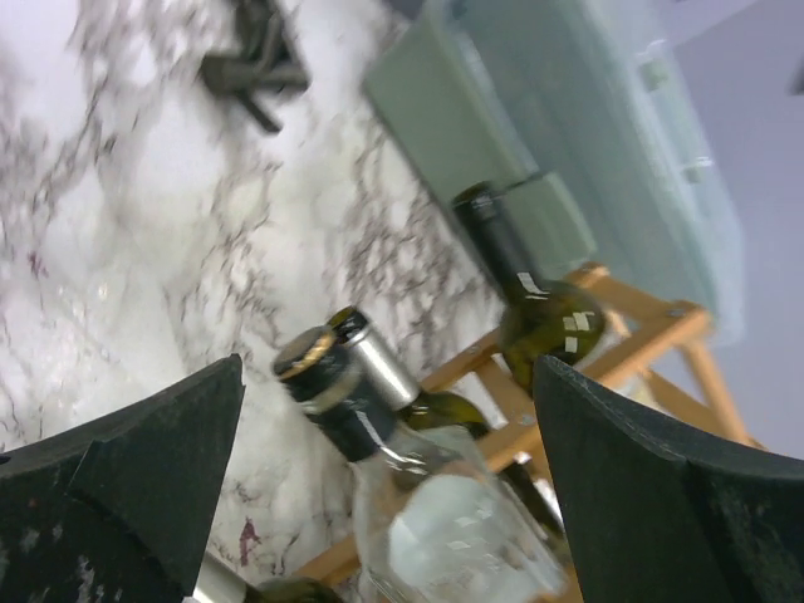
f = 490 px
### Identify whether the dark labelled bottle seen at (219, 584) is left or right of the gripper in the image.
Left.

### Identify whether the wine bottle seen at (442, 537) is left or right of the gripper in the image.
Right.

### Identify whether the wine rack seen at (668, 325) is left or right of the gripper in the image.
Right.

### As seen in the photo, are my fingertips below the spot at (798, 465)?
No.

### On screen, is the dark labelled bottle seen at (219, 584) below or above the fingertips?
Below.

